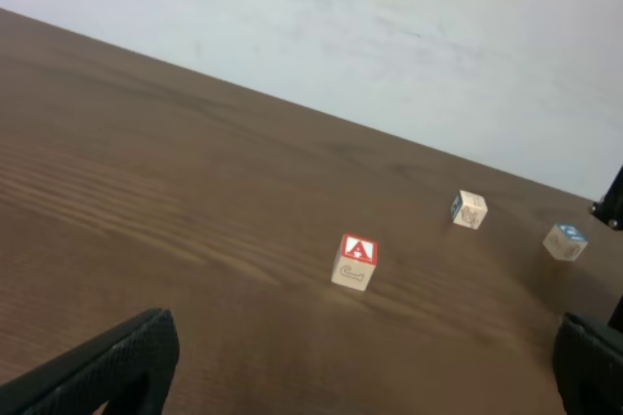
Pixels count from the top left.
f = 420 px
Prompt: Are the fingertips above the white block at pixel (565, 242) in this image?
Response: No.

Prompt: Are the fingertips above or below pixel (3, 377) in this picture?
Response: The fingertips appear above pixel (3, 377) in the picture.

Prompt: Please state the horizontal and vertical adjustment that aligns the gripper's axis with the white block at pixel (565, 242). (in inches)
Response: Go 9.0 in right and 7.5 in down.

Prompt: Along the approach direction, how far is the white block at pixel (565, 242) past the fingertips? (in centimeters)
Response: Still 31.9 cm.

